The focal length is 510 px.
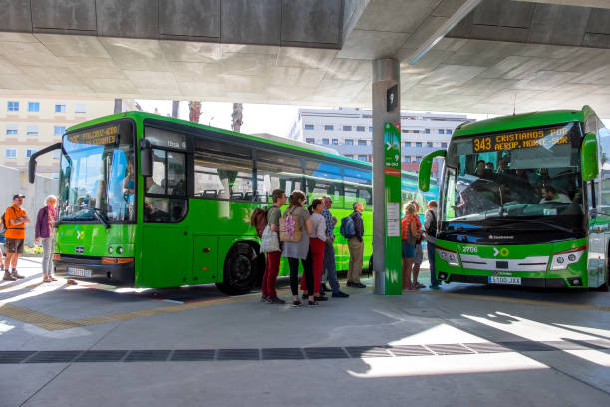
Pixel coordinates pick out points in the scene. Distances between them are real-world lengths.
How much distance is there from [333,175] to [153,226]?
5.23 meters

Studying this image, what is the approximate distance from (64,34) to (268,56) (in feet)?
12.9

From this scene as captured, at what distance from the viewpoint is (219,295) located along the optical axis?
31.5 feet

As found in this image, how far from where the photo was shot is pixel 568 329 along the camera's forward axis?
6652mm

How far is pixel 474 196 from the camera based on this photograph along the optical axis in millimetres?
9570

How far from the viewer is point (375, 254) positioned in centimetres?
995

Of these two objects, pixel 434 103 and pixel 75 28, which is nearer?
pixel 75 28

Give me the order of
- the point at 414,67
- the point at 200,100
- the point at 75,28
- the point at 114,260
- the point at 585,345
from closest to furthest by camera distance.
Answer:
the point at 585,345, the point at 114,260, the point at 75,28, the point at 414,67, the point at 200,100

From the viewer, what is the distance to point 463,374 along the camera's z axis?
449 centimetres

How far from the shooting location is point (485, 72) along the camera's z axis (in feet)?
39.6

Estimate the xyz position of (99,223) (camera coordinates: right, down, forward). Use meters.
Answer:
(-3.40, 0.34, 8.41)

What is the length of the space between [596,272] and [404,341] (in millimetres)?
5280

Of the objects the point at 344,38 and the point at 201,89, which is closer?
the point at 344,38

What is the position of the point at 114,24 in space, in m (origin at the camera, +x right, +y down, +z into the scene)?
(-3.62, -3.39, 9.65)

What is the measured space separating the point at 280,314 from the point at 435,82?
789cm

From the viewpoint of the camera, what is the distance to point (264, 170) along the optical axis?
34.1 feet

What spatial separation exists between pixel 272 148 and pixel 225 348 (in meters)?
5.99

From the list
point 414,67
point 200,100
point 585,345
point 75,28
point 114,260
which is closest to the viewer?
point 585,345

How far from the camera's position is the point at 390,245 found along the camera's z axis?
980 centimetres

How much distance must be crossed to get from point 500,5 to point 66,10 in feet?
27.3

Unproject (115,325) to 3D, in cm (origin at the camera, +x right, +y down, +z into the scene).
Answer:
(-241, 155, 646)

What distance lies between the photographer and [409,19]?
28.2 ft

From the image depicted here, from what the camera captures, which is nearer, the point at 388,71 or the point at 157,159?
the point at 157,159
